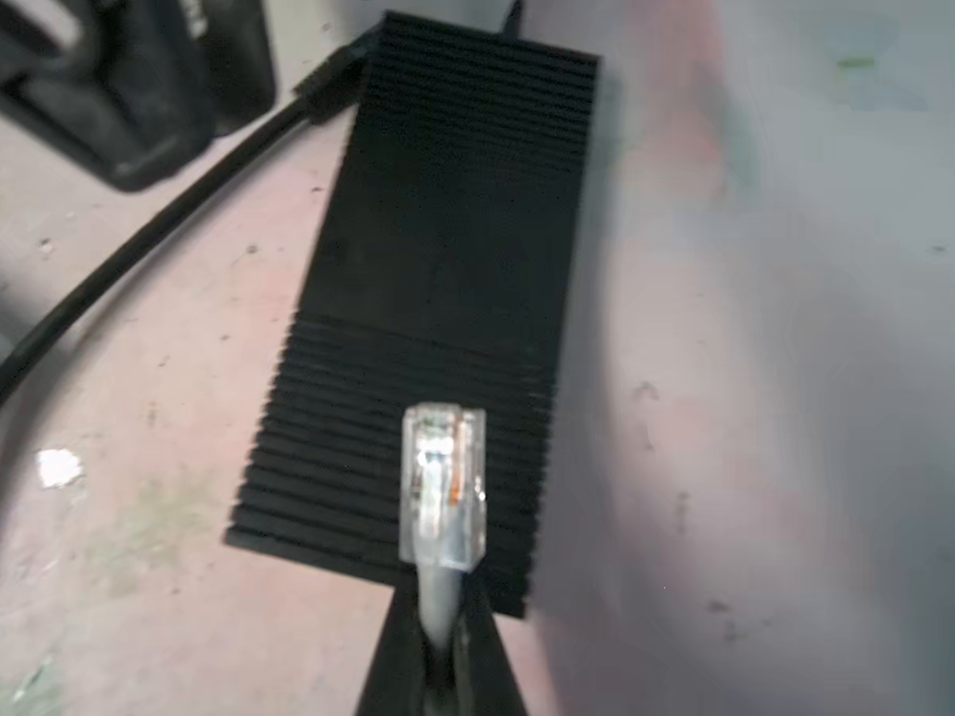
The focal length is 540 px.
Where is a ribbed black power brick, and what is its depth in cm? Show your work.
Location: (432, 306)
Opposite edges: (308, 274), (559, 337)
Size in pixels = √((559 − 308)² + (337 − 274)²) = 259 px
Real size ≈ 6.7 cm
Distance = focal length × real size ÷ size in pixels = 540 × 6.7 ÷ 259 = 14.0 cm
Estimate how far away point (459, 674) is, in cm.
7.3
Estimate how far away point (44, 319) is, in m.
0.149
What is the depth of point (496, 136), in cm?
15.8
